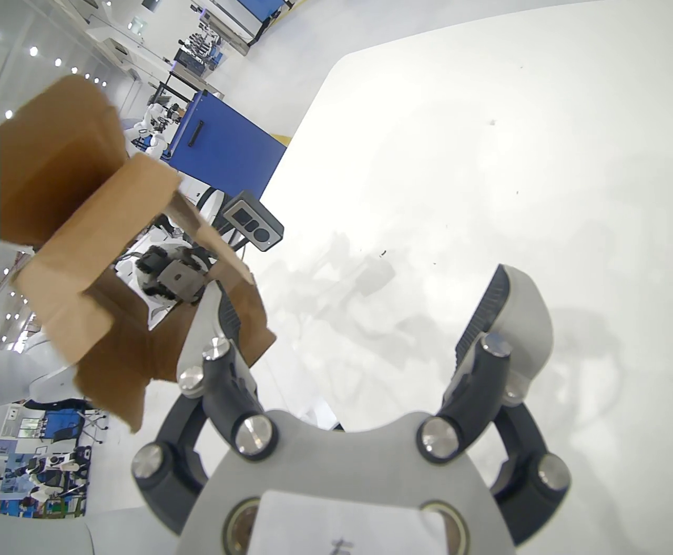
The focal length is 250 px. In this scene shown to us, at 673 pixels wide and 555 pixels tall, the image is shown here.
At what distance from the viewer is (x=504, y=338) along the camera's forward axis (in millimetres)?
78

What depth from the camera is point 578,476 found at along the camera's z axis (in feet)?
0.560

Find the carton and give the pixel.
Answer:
(79, 209)

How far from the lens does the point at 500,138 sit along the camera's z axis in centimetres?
29.2

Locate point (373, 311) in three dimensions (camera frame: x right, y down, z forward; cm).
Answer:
(3.6, 5.7, 33.3)

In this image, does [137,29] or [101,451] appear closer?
[101,451]

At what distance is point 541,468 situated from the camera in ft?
0.200

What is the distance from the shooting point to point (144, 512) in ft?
1.076

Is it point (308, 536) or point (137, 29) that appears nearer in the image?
point (308, 536)

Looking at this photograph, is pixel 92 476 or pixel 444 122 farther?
pixel 92 476

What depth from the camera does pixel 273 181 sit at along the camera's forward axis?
2.176 ft

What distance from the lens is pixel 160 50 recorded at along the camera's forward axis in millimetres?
4493

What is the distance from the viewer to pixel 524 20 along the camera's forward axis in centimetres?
31.7

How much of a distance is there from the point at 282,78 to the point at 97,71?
173.02 inches

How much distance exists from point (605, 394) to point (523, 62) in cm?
37.5

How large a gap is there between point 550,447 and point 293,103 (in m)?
3.150

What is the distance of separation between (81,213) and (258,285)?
45.6cm

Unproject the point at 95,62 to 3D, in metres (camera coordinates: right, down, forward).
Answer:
(-4.876, -3.989, 4.219)
